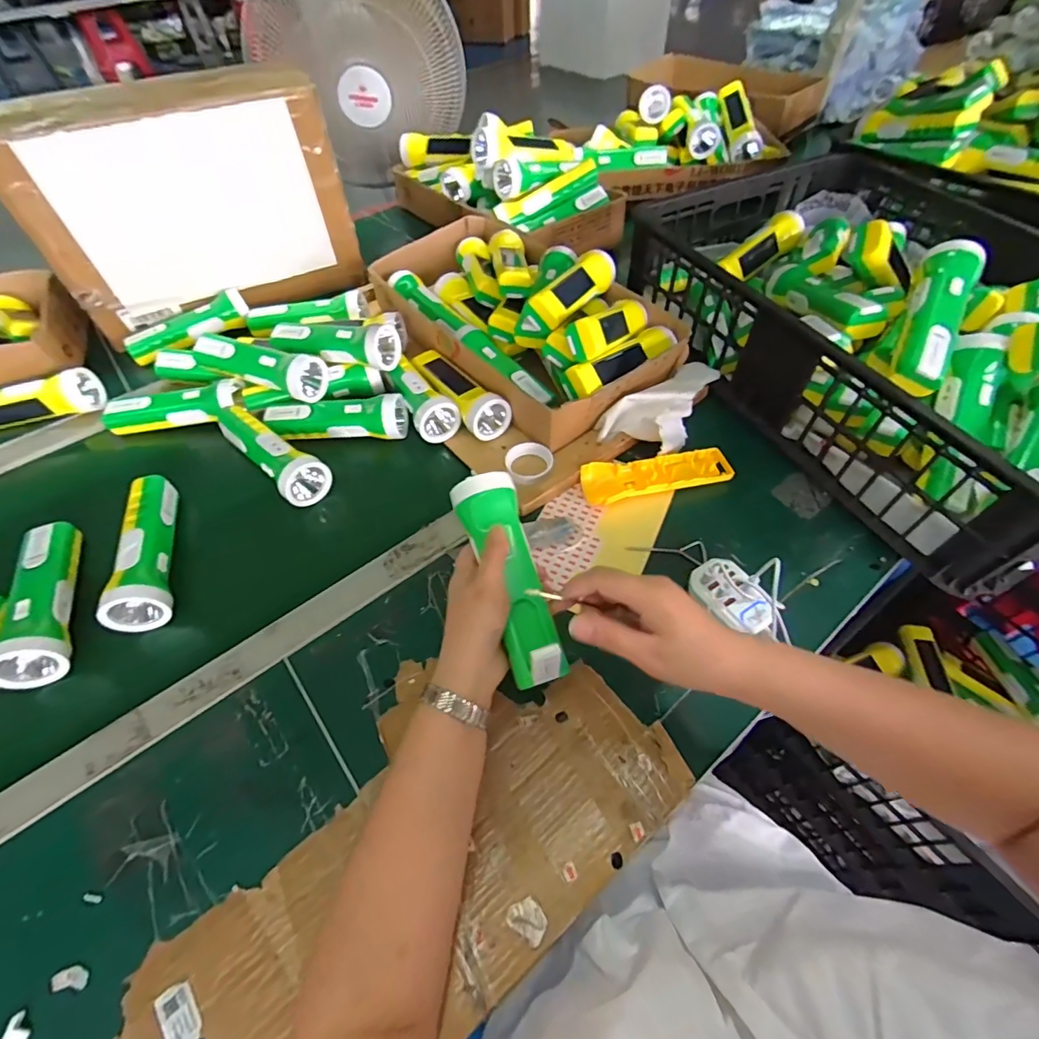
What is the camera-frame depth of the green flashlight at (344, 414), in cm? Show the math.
Edge pixels: (261, 417), (409, 416)
Real size across the line of sight: about 17.7 cm
Size in the image = sqrt((409 - 261)^2 + (417 - 416)^2) = 148 px
Focal length: about 500 px
Distance from the camera = focal length * real size / size in the image = 500 * 17.7 / 148 = 59.8 cm
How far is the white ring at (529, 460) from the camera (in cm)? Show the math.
Edge pixels: (504, 463), (554, 463)
Real size across the line of sight: about 5.6 cm
Size in the image = 554 - 504 = 50 px
Distance from the camera = focal length * real size / size in the image = 500 * 5.6 / 50 = 56.0 cm
